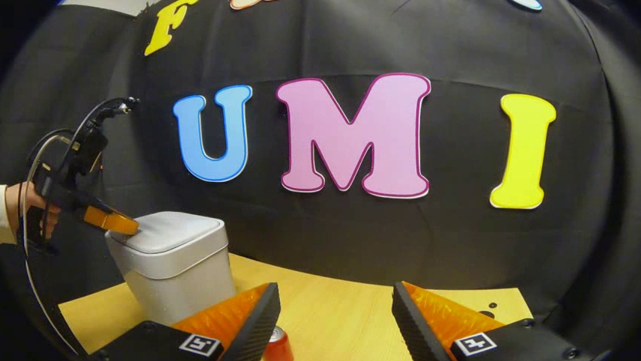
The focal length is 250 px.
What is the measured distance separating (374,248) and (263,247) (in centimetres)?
35.8

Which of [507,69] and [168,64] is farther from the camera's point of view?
[168,64]

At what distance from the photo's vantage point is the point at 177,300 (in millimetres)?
297

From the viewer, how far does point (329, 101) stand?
1.671 feet

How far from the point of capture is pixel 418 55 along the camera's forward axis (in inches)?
16.81

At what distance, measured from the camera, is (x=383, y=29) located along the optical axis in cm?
43.9

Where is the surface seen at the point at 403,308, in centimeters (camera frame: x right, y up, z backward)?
(4.5, -8.0, -10.9)

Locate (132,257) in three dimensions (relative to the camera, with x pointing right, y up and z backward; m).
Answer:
(-0.288, -0.129, -0.263)

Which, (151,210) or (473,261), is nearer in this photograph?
(473,261)

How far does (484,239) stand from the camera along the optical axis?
18.25 inches

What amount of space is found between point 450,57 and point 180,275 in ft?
2.298

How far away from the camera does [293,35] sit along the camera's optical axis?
1.676ft

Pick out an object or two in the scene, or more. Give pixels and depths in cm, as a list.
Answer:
- table [341,328]: 46.2 cm

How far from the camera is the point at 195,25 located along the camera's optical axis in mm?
566

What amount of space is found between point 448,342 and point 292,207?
23.04 inches

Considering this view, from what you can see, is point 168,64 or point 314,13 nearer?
point 314,13

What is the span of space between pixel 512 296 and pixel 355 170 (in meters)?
0.629

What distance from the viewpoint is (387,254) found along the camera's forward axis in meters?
0.577
